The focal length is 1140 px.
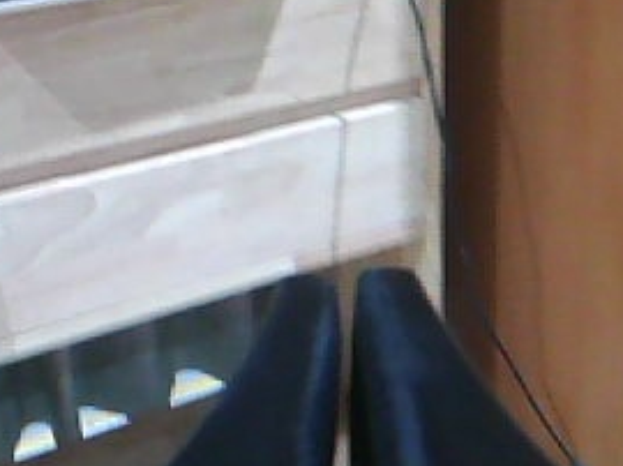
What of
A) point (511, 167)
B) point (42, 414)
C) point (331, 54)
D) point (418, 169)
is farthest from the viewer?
point (42, 414)

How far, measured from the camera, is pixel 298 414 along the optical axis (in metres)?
0.091

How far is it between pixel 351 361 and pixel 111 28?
886mm

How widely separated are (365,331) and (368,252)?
1.074 m

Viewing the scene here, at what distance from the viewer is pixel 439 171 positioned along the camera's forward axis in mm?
1174

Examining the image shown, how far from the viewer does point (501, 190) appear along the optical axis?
4.300 ft

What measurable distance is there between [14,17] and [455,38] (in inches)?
22.13

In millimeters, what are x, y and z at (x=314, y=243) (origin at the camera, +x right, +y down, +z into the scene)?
(3, 10, 1134)

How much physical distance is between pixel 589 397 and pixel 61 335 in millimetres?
586

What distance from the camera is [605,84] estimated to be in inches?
43.34

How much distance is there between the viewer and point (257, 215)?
1.091 m

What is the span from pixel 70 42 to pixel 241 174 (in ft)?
0.687

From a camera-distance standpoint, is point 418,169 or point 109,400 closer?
point 418,169

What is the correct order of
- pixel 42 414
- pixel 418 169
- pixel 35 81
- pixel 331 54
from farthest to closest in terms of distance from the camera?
pixel 42 414
pixel 418 169
pixel 331 54
pixel 35 81

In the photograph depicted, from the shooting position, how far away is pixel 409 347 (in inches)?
3.95

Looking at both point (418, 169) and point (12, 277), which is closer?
point (12, 277)

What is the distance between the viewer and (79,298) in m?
1.041

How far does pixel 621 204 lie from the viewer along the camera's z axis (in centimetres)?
114.0

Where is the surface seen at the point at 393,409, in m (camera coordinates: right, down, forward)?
(0.006, 0.014, 0.092)

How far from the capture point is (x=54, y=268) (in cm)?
101.8

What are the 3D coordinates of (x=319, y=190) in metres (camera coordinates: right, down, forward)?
(0.008, -0.041, 1.111)

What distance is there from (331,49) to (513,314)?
18.15 inches

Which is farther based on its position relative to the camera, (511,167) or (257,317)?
(257,317)
